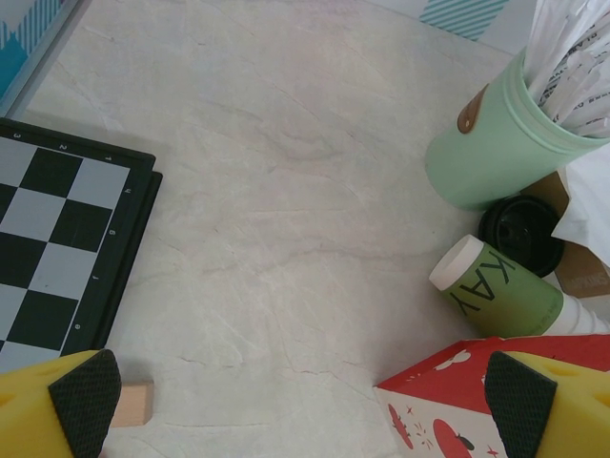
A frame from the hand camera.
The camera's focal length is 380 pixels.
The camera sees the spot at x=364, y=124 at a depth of 17.4 in.
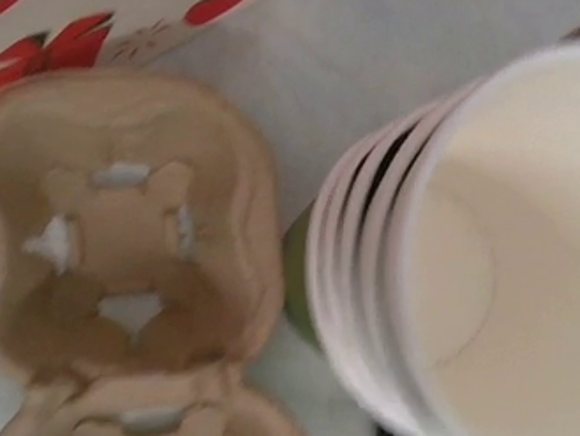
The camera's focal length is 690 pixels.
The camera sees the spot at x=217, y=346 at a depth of 9.4 in.
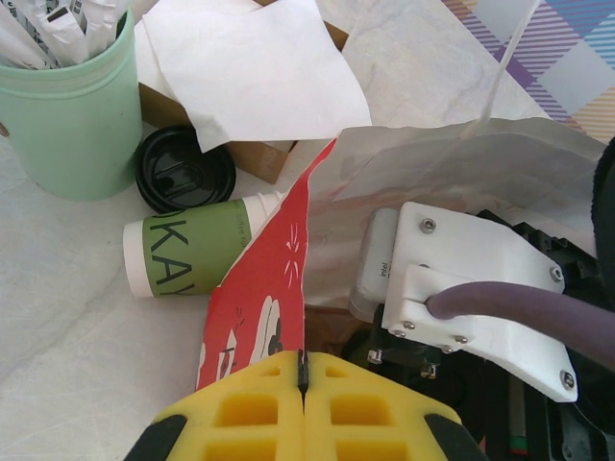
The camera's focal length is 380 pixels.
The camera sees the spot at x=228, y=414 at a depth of 2.8 in.
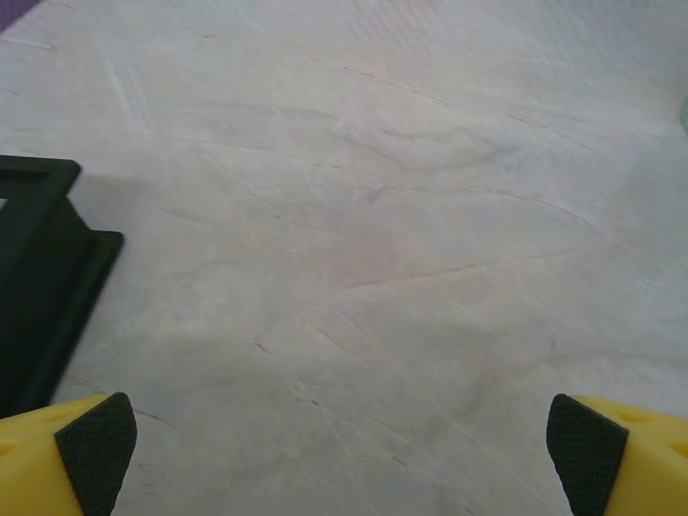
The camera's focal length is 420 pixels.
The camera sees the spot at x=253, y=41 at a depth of 11.0 in.
